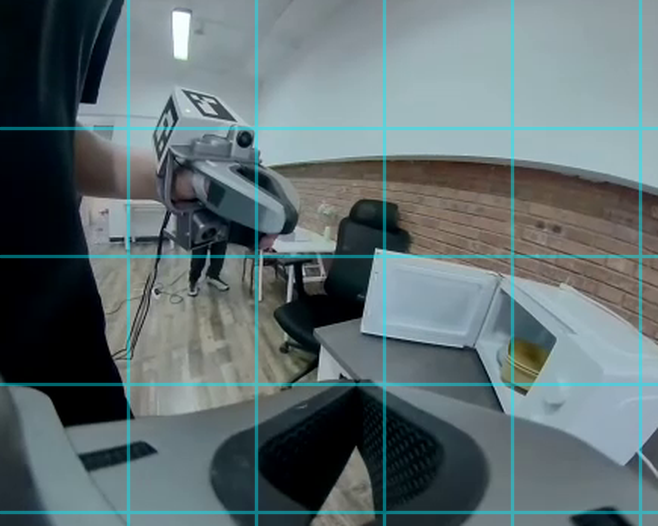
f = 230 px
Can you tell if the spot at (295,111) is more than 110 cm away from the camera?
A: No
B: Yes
B
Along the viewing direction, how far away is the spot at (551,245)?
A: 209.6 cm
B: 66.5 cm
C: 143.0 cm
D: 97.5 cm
B
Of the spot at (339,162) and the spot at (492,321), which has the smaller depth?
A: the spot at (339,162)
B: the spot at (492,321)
B
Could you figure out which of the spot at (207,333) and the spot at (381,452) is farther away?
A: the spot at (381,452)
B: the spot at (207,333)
B
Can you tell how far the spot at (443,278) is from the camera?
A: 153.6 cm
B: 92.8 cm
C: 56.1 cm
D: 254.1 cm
C
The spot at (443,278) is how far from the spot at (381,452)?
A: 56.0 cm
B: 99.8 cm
A
